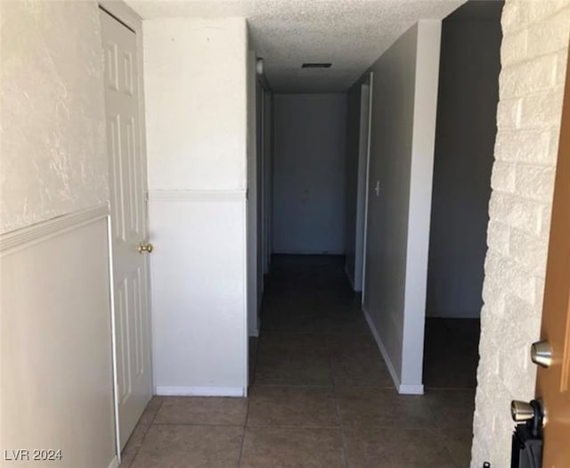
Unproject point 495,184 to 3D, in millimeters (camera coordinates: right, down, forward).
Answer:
(670, -156, 1585)

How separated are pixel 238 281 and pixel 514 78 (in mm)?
1776

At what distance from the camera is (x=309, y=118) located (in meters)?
6.46

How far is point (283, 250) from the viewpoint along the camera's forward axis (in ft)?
22.2

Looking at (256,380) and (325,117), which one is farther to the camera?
(325,117)

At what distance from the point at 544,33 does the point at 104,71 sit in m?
1.60

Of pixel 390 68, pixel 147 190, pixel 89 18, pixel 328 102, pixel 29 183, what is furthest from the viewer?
pixel 328 102

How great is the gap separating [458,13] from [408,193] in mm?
1555

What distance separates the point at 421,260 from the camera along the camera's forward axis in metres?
2.78

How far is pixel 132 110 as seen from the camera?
2.43 meters

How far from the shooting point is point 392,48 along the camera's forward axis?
323cm

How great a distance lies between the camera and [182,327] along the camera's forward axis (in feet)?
9.30

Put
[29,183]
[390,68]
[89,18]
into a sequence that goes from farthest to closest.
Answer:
[390,68], [89,18], [29,183]

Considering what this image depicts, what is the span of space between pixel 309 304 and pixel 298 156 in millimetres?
2585

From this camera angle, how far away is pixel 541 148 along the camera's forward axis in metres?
1.29

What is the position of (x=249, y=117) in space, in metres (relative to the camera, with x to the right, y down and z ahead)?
(-0.23, -0.78, 3.32)

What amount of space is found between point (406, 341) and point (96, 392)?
5.57 ft

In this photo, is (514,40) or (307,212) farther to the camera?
(307,212)

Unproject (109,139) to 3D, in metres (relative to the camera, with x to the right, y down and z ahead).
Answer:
(-0.75, -0.40, 2.12)

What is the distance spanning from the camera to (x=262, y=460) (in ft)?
7.51

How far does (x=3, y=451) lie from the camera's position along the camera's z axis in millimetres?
1298

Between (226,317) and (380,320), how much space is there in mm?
1304

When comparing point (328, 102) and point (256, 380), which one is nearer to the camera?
point (256, 380)
